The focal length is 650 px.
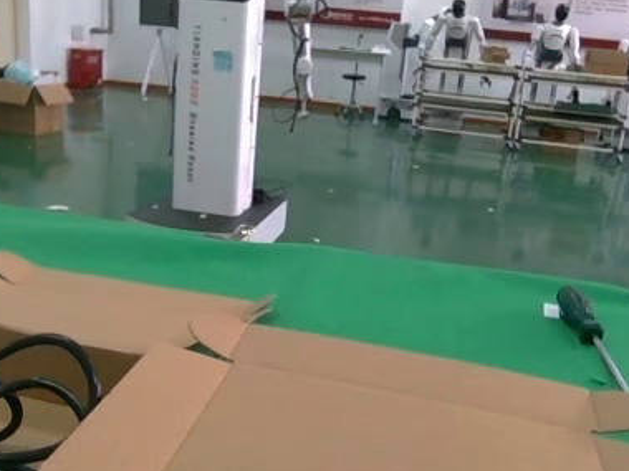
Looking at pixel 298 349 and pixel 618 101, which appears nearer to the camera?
pixel 298 349

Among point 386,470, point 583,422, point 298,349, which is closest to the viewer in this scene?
point 386,470

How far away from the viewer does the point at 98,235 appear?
2.651ft

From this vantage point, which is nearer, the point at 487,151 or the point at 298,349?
the point at 298,349

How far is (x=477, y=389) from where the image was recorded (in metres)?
0.423

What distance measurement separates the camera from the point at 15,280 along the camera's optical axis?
2.155 ft

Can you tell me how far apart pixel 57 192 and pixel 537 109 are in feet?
14.589

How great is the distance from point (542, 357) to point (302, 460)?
1.077 ft

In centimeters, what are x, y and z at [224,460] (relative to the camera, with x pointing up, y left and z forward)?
(-11.8, 4.7, 34.0)

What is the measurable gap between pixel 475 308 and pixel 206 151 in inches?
80.05

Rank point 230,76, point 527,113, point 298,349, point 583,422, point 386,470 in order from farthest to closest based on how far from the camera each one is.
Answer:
point 527,113, point 230,76, point 298,349, point 583,422, point 386,470

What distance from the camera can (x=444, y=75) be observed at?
6394mm

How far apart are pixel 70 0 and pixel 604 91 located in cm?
551.3

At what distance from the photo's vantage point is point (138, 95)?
742.9 centimetres

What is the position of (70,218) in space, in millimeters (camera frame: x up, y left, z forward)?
(22, 321, 856)

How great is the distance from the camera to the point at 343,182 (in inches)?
177.31

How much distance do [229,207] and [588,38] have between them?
5.140m

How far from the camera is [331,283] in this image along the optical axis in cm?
72.4

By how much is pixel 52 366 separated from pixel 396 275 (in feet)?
1.361

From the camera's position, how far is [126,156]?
4.782m

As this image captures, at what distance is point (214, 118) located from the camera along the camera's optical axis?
2.539 metres

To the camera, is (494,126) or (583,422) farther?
(494,126)

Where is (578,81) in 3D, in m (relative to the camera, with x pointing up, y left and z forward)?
(1.454, -2.494, 6.059)
